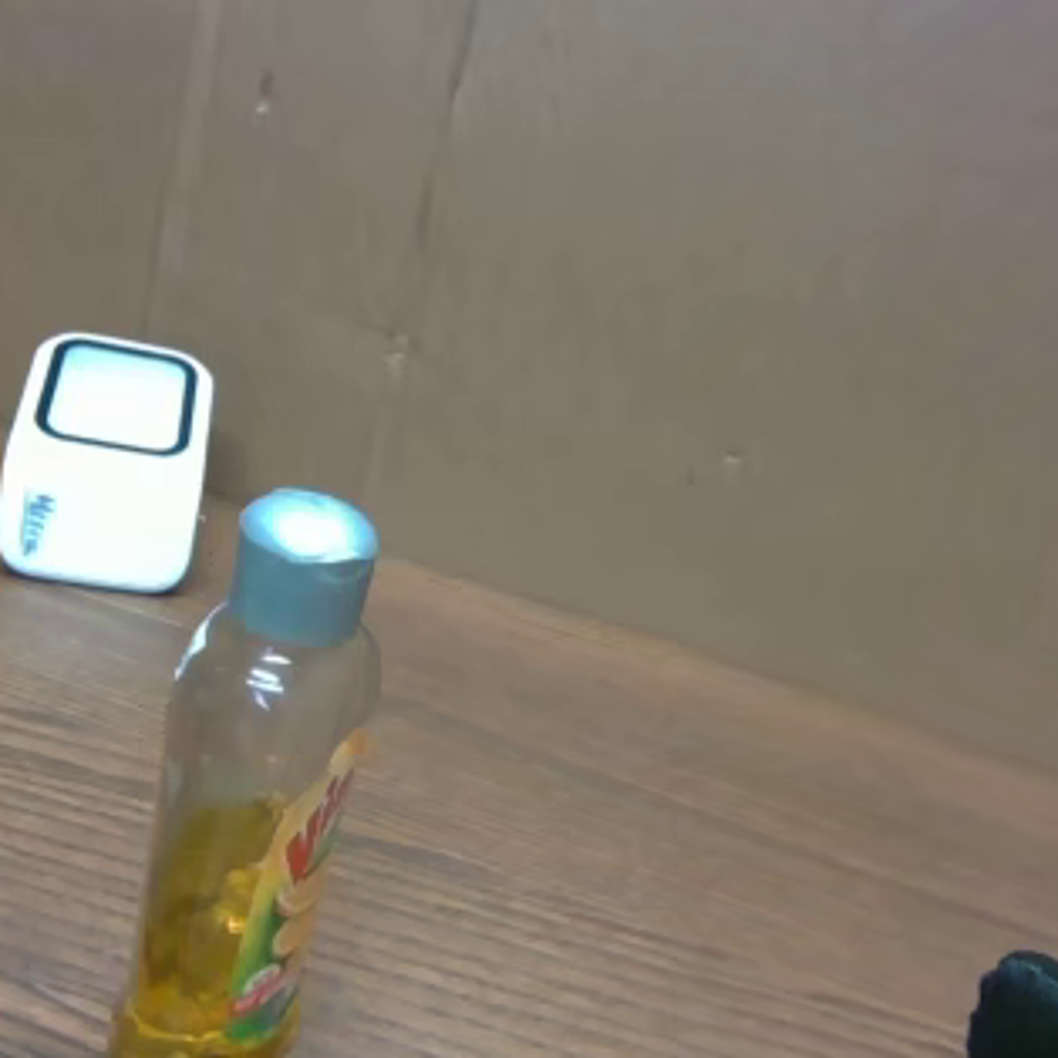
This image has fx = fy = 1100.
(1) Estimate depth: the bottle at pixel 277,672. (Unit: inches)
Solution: 9.4 inches.
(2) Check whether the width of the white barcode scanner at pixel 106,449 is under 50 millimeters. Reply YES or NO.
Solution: NO
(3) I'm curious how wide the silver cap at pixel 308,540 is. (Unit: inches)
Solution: 1.1 inches
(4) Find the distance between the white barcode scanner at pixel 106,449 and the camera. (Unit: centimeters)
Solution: I'd say 51.2 centimeters.
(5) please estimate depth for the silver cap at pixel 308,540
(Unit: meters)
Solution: Roughly 0.234 meters.
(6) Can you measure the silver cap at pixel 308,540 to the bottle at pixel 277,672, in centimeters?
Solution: Approximately 3.0 centimeters.
